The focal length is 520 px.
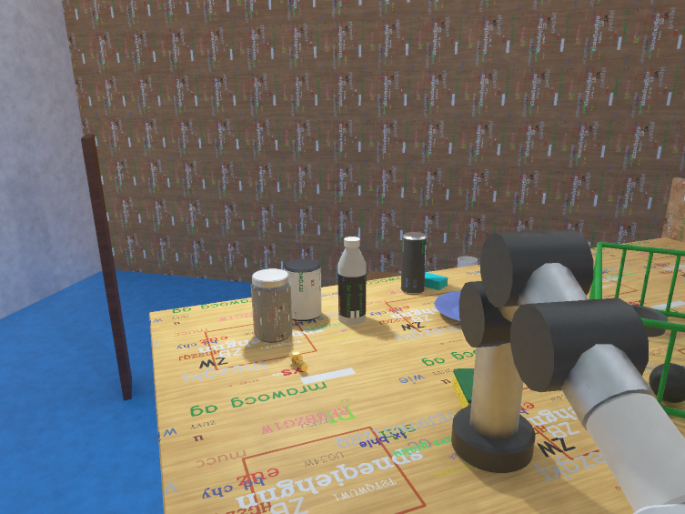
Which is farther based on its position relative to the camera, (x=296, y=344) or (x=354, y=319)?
(x=354, y=319)

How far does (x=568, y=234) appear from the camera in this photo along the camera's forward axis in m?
0.520

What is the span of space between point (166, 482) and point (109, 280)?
1.791 metres

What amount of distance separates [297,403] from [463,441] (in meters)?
0.252

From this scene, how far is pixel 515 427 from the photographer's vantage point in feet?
2.073

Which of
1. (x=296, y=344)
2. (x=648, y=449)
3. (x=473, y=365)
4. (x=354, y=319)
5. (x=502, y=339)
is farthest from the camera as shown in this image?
(x=354, y=319)

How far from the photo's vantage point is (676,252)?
1001 mm

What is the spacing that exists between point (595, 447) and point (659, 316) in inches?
17.57

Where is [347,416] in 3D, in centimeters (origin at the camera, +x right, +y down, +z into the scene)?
(0.8, 22.7, 73.2)

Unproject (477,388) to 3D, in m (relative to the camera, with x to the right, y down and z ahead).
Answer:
(0.164, 0.161, 0.628)

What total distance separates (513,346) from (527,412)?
0.307m

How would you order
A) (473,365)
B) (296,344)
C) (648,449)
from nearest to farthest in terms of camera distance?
(648,449) → (473,365) → (296,344)

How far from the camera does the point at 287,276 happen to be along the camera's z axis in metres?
0.929

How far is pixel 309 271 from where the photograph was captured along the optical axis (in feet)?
3.276

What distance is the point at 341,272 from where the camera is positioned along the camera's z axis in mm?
990

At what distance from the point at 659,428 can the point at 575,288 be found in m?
0.142

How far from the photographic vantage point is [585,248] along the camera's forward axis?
1.665 feet

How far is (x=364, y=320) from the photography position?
1.027 m

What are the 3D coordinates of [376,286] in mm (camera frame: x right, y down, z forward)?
(79, 69, 1213)

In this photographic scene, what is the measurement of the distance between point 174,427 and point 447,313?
56.1 centimetres

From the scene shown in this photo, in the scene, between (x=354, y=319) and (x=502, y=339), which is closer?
(x=502, y=339)

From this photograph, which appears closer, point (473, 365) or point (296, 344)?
point (473, 365)

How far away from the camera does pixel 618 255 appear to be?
4.670 ft
